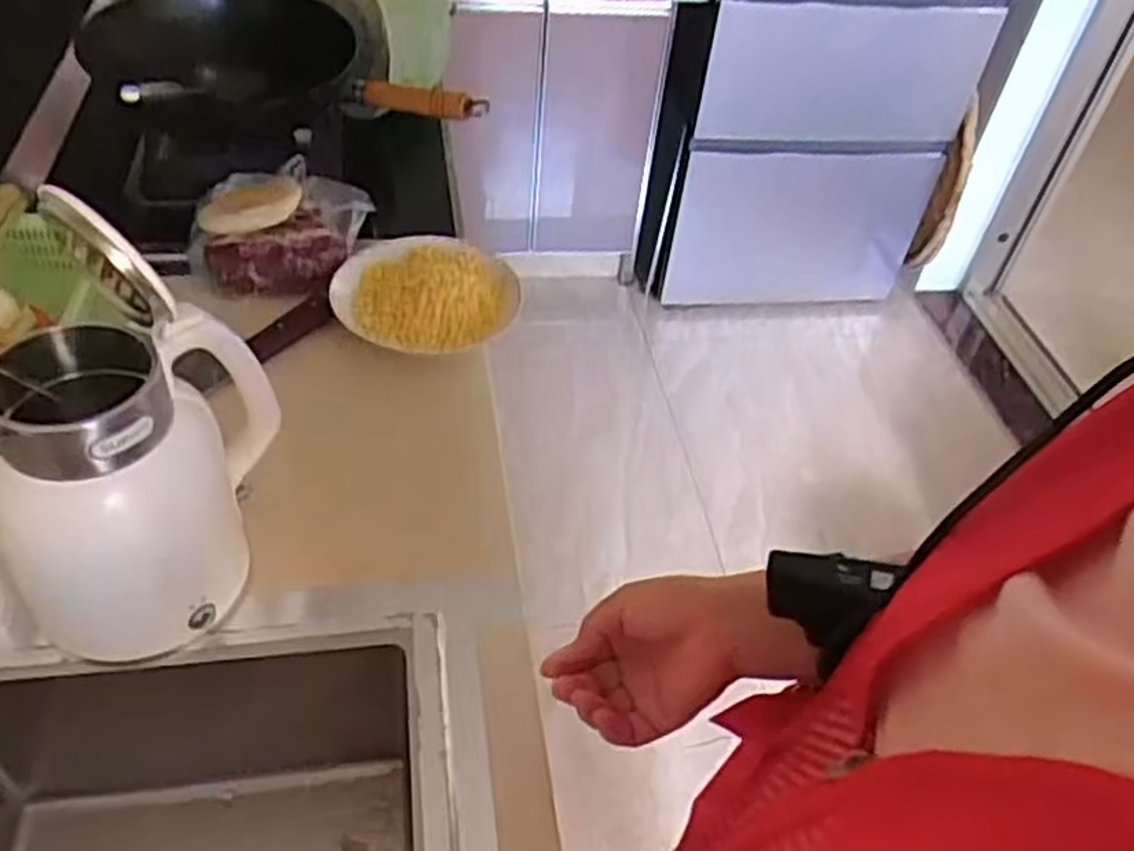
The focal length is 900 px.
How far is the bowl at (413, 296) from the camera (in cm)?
97.7
